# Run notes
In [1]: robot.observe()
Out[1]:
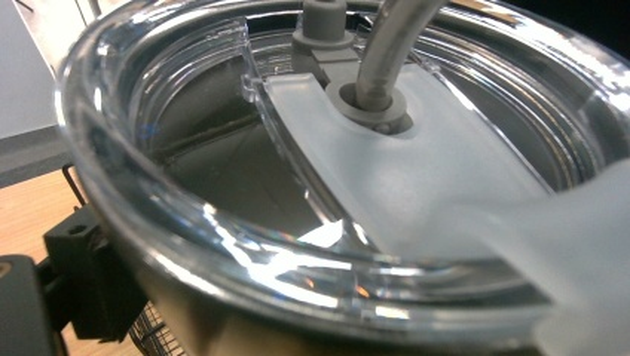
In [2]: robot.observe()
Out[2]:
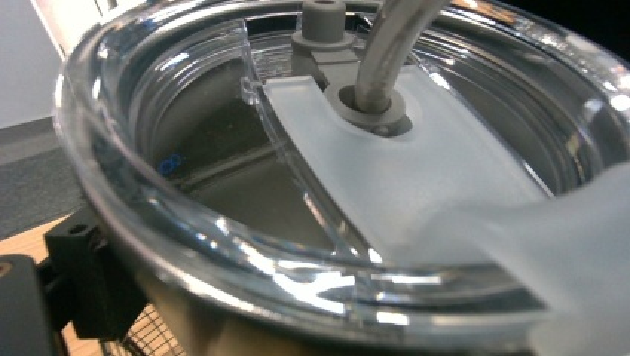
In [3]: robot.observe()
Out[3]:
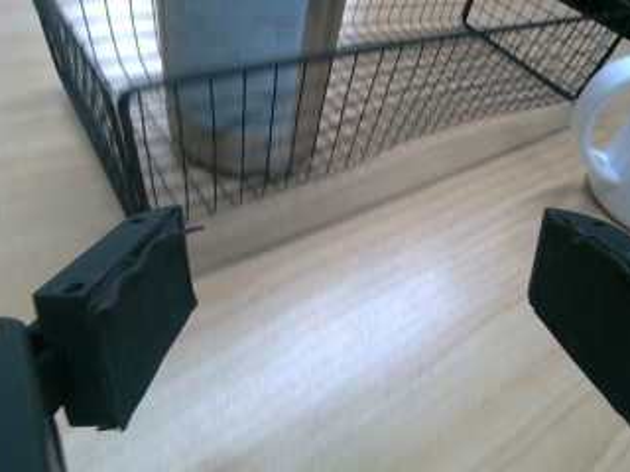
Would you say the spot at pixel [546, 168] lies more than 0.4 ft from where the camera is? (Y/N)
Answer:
Y
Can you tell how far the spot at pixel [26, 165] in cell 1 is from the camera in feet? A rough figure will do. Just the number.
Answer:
4
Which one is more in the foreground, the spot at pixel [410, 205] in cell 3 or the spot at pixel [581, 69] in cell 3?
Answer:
spot at pixel [410, 205] in cell 3
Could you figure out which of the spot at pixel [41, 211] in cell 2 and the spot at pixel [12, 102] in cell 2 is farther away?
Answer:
spot at pixel [12, 102] in cell 2
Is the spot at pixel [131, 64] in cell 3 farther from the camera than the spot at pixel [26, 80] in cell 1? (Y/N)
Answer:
N
